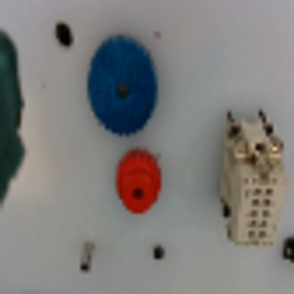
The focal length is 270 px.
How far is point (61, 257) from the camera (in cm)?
42.2
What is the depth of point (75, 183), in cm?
37.6
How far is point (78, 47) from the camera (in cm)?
31.8
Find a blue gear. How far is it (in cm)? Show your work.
Position in the image: (124, 82)
Endpoints: (89, 85), (155, 85)
Size in pixels = 155 − 89 = 66 px
Real size ≈ 8.1 cm
Depth = focal length × real size / size in pixels = 270 × 8.1 / 66 = 33.1 cm
